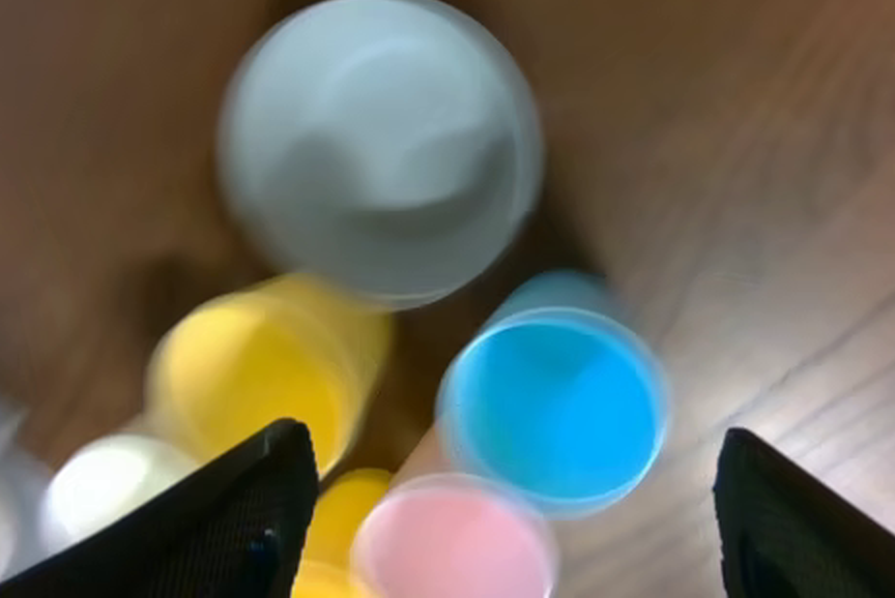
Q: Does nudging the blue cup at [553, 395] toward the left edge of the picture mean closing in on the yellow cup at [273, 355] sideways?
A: yes
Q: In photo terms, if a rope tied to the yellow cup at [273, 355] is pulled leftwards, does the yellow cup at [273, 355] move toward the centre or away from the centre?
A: away from the centre
